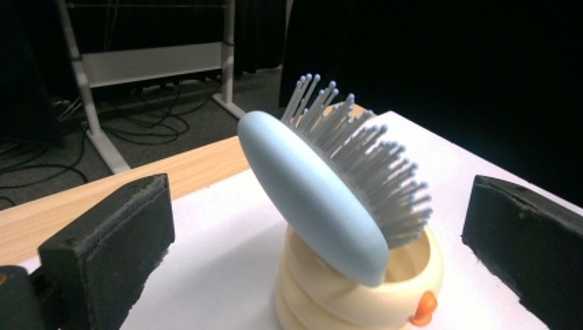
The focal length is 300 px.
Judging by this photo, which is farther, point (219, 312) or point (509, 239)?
point (219, 312)

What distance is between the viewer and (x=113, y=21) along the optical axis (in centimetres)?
132.7

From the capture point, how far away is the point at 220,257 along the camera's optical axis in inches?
10.67

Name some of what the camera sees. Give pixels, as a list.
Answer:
- cup (358, 289)

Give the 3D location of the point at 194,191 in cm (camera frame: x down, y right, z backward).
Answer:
(3.0, -10.8, -33.1)

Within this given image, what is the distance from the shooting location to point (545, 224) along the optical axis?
66mm

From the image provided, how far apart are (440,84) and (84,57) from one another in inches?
57.33

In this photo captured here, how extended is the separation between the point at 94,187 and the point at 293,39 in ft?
4.532

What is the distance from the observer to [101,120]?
1.572 meters

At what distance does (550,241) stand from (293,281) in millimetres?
150

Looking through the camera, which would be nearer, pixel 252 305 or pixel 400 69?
pixel 252 305

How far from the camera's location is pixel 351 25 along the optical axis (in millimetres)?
1345

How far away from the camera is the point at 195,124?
1677 mm

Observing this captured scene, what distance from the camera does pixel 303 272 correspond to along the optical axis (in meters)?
0.174

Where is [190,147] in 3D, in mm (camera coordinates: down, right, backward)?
(-88, -512, -1510)

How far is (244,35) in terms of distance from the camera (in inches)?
80.01

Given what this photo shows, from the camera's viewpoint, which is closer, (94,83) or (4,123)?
(4,123)

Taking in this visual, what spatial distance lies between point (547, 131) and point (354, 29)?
0.849 metres
